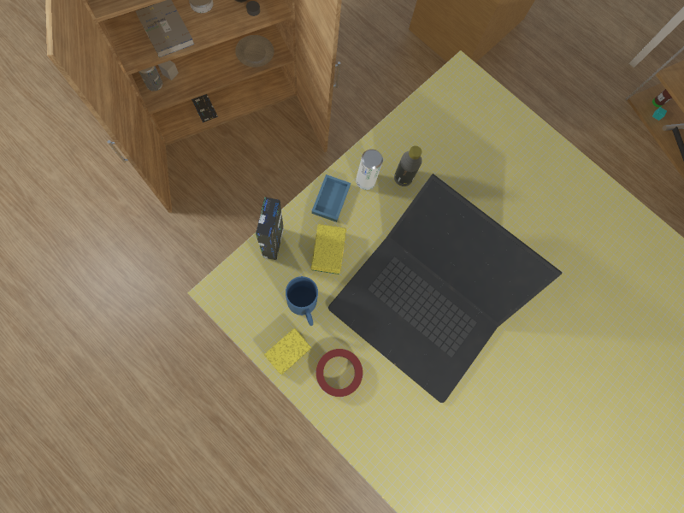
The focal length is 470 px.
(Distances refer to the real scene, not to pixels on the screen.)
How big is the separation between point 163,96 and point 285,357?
1.356m

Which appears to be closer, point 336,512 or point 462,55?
point 462,55

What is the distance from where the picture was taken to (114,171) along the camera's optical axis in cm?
208.6

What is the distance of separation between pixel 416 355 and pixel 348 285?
0.239 metres

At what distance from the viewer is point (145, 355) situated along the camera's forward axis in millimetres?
1884

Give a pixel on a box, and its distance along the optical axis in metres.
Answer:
(270,228), 0.998 metres

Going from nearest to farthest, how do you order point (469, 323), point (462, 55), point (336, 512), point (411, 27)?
1. point (469, 323)
2. point (462, 55)
3. point (336, 512)
4. point (411, 27)

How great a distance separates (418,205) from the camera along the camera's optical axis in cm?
111.5

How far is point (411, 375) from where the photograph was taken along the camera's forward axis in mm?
1117

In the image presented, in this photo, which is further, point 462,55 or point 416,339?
point 462,55

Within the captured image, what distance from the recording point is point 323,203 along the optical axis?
122.8cm

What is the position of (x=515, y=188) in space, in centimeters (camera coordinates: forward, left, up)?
(128.8, -47.9, 18.8)

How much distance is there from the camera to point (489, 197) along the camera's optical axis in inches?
50.20

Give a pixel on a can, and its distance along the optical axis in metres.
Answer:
(368, 169), 1.134 metres

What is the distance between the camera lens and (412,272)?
118.6 centimetres

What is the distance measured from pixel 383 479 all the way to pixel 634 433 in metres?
0.627

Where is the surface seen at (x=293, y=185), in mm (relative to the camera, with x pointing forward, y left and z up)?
(2134, 221, 323)

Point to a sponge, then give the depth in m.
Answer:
(287, 351), 1.090 m

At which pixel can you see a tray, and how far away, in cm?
(331,197), 123.5 cm

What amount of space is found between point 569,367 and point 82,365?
5.745 feet

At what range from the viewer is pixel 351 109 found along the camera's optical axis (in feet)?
7.440
